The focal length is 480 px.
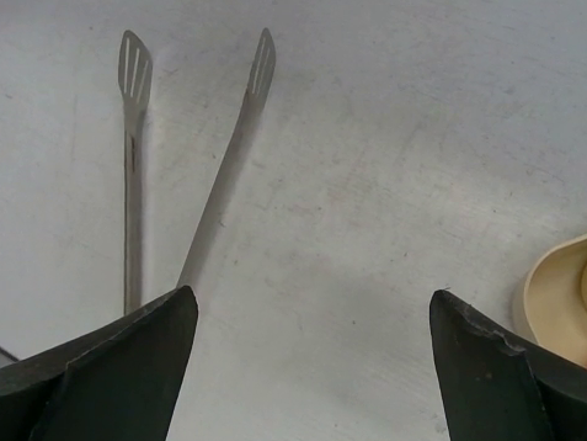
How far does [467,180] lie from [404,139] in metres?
0.06

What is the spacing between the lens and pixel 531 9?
0.38 meters

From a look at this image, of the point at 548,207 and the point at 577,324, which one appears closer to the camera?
the point at 577,324

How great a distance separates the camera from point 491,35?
375 millimetres

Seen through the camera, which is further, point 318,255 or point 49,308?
point 49,308

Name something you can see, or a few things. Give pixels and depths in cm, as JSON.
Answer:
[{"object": "tan-yellow tray", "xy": [553, 291], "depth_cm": 29.4}]

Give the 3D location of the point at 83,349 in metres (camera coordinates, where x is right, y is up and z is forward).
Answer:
(-0.042, -0.026, 0.097)

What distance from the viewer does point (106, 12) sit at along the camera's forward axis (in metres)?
0.47

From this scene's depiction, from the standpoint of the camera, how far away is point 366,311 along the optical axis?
1.053 feet

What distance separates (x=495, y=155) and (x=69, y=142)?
0.34 metres

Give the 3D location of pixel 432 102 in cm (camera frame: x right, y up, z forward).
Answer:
(10.6, 8.9, 36.5)

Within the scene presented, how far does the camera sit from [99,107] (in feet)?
1.40

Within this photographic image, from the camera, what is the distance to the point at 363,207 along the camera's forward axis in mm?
347

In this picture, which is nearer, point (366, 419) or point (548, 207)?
point (366, 419)

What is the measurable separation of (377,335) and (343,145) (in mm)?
144

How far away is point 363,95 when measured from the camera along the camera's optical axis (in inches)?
14.95

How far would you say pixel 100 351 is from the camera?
0.10 meters

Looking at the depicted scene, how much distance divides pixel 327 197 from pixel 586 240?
0.566ft
